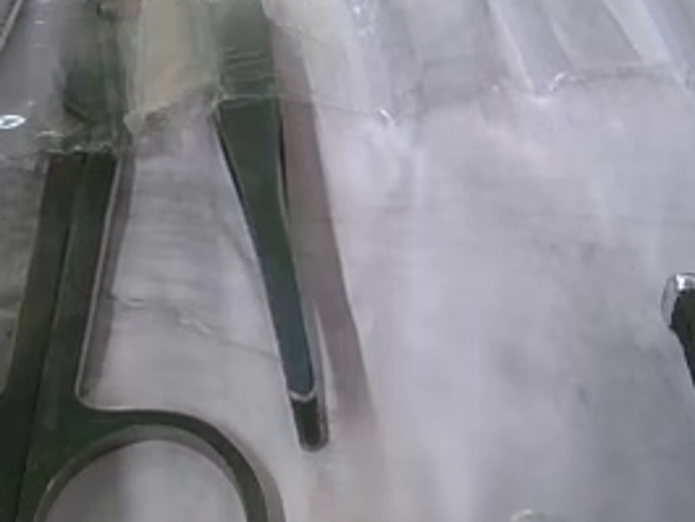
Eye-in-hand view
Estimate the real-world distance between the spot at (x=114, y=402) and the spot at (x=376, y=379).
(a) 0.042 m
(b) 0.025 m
(b) 0.025 m
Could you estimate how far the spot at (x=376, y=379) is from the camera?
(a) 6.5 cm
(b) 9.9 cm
(b) 9.9 cm
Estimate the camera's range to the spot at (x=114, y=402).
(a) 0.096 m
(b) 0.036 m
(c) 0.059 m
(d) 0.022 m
(a) 0.096 m
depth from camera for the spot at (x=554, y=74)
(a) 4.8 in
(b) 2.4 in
(a) 4.8 in
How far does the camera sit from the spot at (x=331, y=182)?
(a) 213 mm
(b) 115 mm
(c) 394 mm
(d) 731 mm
(b) 115 mm
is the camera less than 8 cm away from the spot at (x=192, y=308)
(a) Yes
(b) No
(b) No
